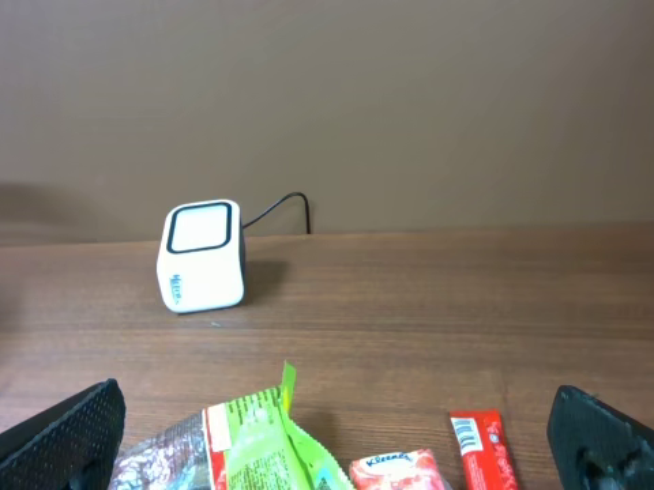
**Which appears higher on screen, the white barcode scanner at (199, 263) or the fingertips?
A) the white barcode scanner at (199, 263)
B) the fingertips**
A

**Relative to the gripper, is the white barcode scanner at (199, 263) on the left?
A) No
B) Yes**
B

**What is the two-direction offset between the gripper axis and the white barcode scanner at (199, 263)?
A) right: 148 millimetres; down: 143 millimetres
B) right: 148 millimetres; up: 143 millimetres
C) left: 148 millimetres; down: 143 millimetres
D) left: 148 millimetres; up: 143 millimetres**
C

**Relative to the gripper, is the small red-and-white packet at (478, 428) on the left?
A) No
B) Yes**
A

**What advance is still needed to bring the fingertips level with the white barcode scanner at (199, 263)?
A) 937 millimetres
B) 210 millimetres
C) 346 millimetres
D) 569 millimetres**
C

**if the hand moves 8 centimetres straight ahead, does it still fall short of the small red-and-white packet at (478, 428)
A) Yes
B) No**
A

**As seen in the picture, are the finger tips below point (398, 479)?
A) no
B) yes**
A

